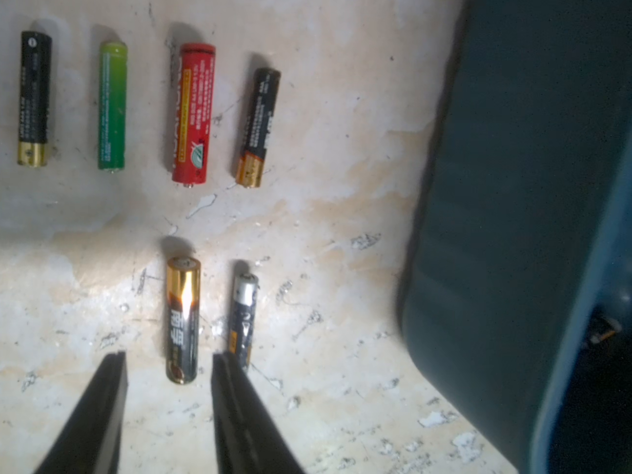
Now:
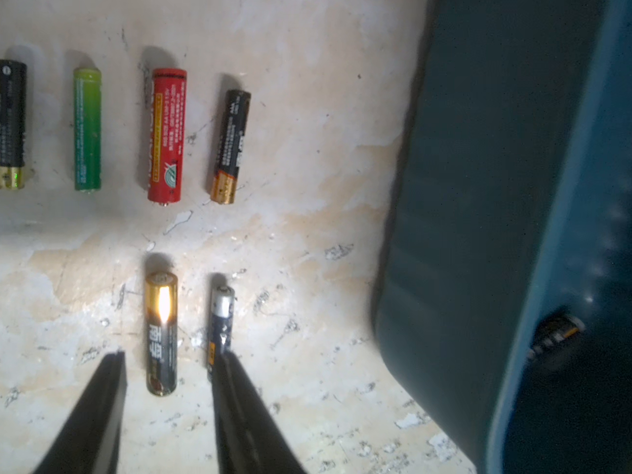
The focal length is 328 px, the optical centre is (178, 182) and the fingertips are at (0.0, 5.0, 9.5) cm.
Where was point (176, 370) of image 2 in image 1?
[197, 359]
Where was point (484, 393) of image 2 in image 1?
[528, 392]
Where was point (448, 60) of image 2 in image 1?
[489, 40]
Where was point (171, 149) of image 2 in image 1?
[198, 128]
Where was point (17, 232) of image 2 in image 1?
[38, 211]
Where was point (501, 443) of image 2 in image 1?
[546, 444]
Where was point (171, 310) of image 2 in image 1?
[193, 296]
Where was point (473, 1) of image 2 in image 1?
out of view
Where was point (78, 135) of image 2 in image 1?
[103, 111]
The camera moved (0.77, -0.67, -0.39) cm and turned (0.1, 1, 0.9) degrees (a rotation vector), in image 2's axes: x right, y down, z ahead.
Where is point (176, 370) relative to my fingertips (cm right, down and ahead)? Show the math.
Match in image 1: (197, 359)
Lens distortion: small
Without the rotation = (197, 359) rotated by (-0.1, -1, -0.9) degrees = (194, 359)
Shift in x = 194 - 176 = 18 px
Pixels from centre = 194 - 178 = 16 px
Depth = (focal length * move right - pixels from centre * move ahead) / shift = (328 * 0.77 - 16 * (-0.39)) / 18 = (252.56 - (-6.24)) / 18 = 258.8 / 18 = 14.4 cm
Right of the camera: about 0.0 cm
Down from the camera: about 7.7 cm
Offset = (right, down, depth) - fingertips = (0.0, 7.7, 14.4) - (0.0, 5.0, 9.5) = (0.0, 2.7, 4.9) cm
Between the fingers? no
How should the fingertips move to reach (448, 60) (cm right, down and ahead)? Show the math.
Match in image 1: (489, 40)
Lens distortion: small
Without the rotation = (489, 40) rotated by (-0.1, -1, -0.9) degrees = (476, 38)
Shift in x = 476 - 448 = 28 px
Pixels from centre = 476 - 178 = 298 px
Depth = (focal length * move right - pixels from centre * move ahead) / shift = (328 * 0.77 - 298 * (-0.39)) / 28 = (252.56 - (-116.22)) / 28 = 368.78 / 28 = 13.2 cm
Right of the camera: about 10.9 cm
Down from the camera: about -4.6 cm
Offset = (right, down, depth) - fingertips = (10.9, -4.6, 13.2) - (0.0, 5.0, 9.5) = (10.9, -9.6, 3.7) cm
Between the fingers? no
